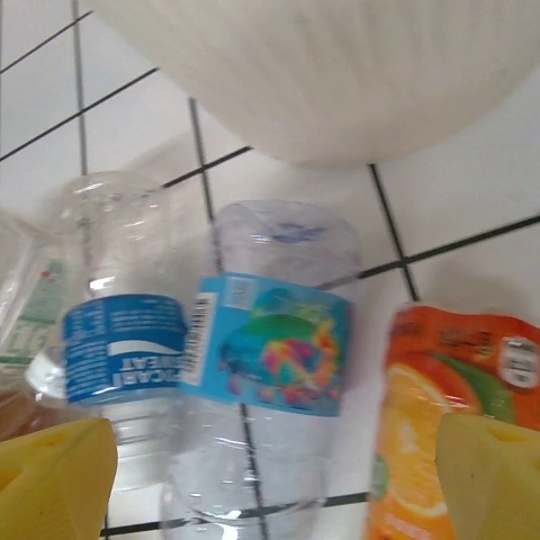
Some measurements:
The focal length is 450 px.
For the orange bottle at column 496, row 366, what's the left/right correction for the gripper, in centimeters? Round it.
Right 7 cm.
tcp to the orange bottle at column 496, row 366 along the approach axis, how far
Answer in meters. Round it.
Approximately 0.04 m.
